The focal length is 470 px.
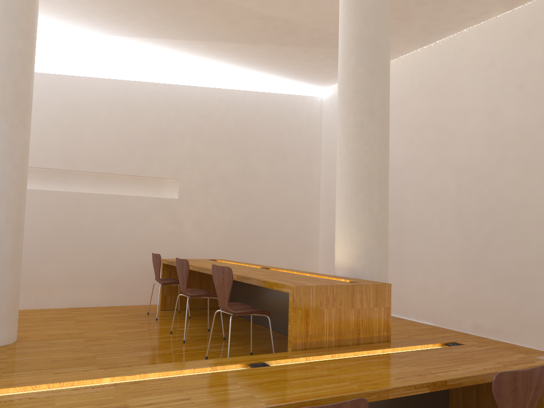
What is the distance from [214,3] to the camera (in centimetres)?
472

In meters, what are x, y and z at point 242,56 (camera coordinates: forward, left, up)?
(6.04, 0.38, 1.90)

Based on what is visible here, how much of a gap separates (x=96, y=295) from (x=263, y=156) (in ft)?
9.60

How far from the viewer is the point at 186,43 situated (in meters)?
5.69

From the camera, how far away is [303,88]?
7.37 m

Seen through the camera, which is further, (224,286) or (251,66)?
(251,66)

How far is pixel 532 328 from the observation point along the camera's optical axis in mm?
4113

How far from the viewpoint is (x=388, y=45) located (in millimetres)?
3854

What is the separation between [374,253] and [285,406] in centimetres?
196

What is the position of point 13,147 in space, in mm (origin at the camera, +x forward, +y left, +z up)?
(3754, 2059, 451)

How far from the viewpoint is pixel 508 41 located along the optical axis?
449 centimetres

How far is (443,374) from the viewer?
2.37 m

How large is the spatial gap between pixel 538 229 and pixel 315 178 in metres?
3.61

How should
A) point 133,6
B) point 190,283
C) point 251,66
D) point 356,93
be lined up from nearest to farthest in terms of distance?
point 356,93 → point 133,6 → point 190,283 → point 251,66

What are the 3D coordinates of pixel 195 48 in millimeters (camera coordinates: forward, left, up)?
(5832, 944, 1930)

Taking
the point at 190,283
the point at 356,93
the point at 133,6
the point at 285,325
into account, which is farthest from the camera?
the point at 190,283

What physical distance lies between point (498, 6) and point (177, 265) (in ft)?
12.6

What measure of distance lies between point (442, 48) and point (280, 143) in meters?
2.64

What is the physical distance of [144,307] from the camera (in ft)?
19.0

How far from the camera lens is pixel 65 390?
197 centimetres

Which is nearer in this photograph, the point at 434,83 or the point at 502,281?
the point at 502,281

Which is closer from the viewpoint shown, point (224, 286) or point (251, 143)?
point (224, 286)

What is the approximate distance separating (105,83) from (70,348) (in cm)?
352
